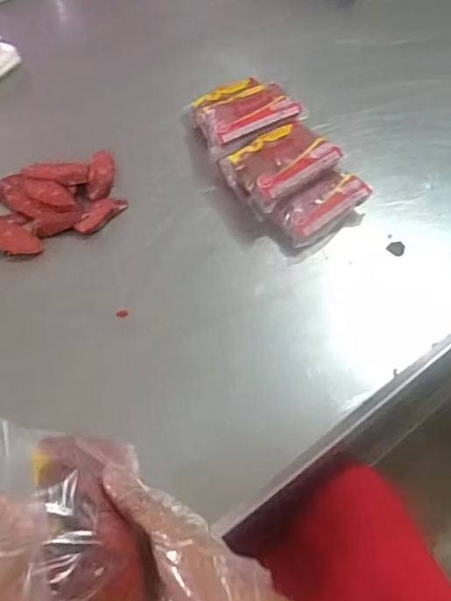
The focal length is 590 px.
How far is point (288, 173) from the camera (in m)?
0.791
